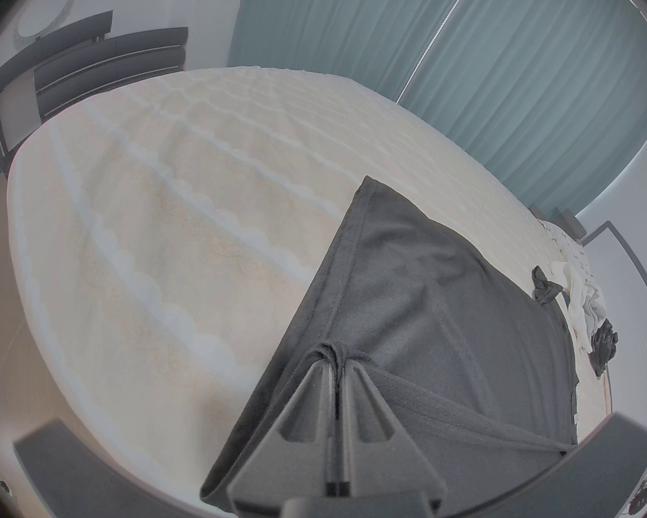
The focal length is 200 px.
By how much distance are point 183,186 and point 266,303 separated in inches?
5.00

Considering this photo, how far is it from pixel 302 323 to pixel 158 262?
0.10 metres

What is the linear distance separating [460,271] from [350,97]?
660mm

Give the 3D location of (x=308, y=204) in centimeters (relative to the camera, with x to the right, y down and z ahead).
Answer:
(-1.4, -5.1, 18.6)

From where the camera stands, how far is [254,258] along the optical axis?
0.453ft

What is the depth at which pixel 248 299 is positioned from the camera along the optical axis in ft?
0.40

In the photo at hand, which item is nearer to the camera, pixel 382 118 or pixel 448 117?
pixel 382 118

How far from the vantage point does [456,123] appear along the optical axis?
1.09 metres

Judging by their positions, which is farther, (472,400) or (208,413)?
(472,400)

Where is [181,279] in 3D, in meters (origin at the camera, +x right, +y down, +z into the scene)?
(-0.089, 0.013, 0.112)

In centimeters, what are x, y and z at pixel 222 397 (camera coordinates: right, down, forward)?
(-5.3, 7.1, 8.6)

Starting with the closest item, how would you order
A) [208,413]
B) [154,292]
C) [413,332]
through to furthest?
[208,413], [154,292], [413,332]

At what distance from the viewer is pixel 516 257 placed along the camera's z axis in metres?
0.33

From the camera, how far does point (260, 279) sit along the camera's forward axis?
13.1cm

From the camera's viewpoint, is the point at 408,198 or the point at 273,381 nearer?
the point at 273,381

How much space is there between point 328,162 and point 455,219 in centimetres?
22.2

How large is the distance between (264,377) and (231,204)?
131 mm

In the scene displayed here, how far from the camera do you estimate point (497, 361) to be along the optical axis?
152mm

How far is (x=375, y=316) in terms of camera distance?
133mm

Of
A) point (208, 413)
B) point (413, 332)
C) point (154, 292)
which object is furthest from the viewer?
point (413, 332)

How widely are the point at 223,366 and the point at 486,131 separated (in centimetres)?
178.7

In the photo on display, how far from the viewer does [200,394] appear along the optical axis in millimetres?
83

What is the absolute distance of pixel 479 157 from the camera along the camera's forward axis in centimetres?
115.0
